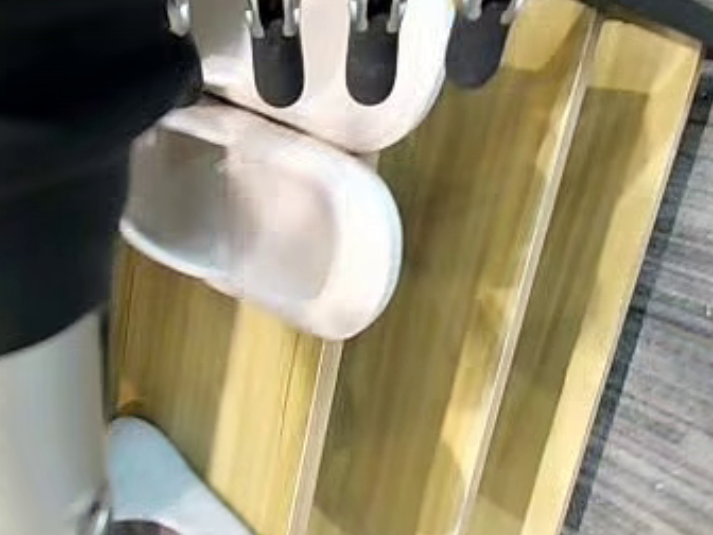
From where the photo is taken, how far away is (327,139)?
29.2cm

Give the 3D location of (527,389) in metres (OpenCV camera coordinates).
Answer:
(0.154, 0.112, 0.653)

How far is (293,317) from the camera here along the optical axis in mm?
300

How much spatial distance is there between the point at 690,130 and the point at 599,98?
114 millimetres

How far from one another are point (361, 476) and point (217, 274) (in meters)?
0.289

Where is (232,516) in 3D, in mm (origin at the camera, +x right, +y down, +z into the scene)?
(-73, 145, 386)

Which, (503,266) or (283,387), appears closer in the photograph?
(283,387)

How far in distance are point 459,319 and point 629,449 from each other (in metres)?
0.315

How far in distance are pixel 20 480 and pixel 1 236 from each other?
23 mm

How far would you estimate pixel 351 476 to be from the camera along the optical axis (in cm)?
56.6

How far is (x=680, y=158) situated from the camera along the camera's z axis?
2.149ft

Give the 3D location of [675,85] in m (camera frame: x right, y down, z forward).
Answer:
(0.247, -0.144, 0.559)

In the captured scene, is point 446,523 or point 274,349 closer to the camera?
point 274,349

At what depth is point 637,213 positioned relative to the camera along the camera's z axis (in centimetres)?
58.6

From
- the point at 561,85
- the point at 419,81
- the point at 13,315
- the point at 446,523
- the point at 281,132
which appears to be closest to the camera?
the point at 13,315

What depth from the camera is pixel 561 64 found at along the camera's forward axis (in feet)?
1.387

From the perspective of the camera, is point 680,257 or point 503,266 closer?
point 503,266

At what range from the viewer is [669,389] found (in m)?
0.673

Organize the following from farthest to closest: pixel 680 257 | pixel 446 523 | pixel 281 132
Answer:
1. pixel 680 257
2. pixel 446 523
3. pixel 281 132

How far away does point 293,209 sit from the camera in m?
0.300

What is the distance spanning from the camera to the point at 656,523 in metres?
0.687

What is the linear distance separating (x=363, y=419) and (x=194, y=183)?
0.279 meters

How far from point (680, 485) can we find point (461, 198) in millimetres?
383
